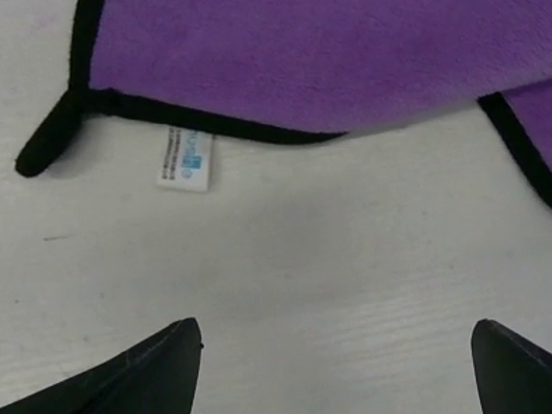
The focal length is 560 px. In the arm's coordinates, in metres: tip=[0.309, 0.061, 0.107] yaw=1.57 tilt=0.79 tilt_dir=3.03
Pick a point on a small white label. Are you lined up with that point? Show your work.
Small white label: pixel (183, 171)
Spot straight below the gripper: (314, 288)
Gap right in the picture ≈ -0.054 m
Gap up in the picture ≈ 0.050 m
Picture right, in the arm's axes = (cos(yaw), sin(yaw)) = (cos(1.57), sin(1.57)) = (0.001, 1.000)
Picture up, in the arm's axes = (-sin(yaw), cos(yaw)) = (-1.000, 0.001)
Move = gap right · picture right + gap up · picture up = -0.054 · (0.001, 1.000) + 0.050 · (-1.000, 0.001) = (-0.050, -0.054) m
New position = tip + move = (0.309, 0.061) + (-0.050, -0.054) = (0.259, 0.007) m
Length of the move = √((-0.050)² + (-0.054)²) = 0.074 m
Lined up (within 0.02 m)? 0.074 ≥ 0.02, so no
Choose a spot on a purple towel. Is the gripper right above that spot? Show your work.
Purple towel: pixel (287, 33)
Spot straight below the gripper: (314, 288)
Gap right in the picture ≈ -0.010 m
Gap up in the picture ≈ 0.103 m
Picture right, in the arm's axes = (cos(yaw), sin(yaw)) = (cos(1.57), sin(1.57)) = (0.001, 1.000)
Picture up, in the arm's axes = (-sin(yaw), cos(yaw)) = (-1.000, 0.001)
Move = gap right · picture right + gap up · picture up = -0.010 · (0.001, 1.000) + 0.103 · (-1.000, 0.001) = (-0.103, -0.010) m
New position = tip + move = (0.309, 0.061) + (-0.103, -0.010) = (0.206, 0.051) m
Length of the move = √((-0.103)² + (-0.010)²) = 0.103 m
Lined up (within 0.02 m)? 0.103 ≥ 0.02, so no
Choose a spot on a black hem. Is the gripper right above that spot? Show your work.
Black hem: pixel (518, 142)
Spot straight below the gripper: (314, 288)
Gap right in the picture ≈ 0.088 m
Gap up in the picture ≈ 0.062 m
Picture right, in the arm's axes = (cos(yaw), sin(yaw)) = (cos(1.57), sin(1.57)) = (0.001, 1.000)
Picture up, in the arm's axes = (-sin(yaw), cos(yaw)) = (-1.000, 0.001)
Move = gap right · picture right + gap up · picture up = 0.088 · (0.001, 1.000) + 0.062 · (-1.000, 0.001) = (-0.062, 0.088) m
New position = tip + move = (0.309, 0.061) + (-0.062, 0.088) = (0.247, 0.149) m
Length of the move = √((-0.062)² + 0.088²) = 0.108 m
Lined up (within 0.02 m)? 0.108 ≥ 0.02, so no
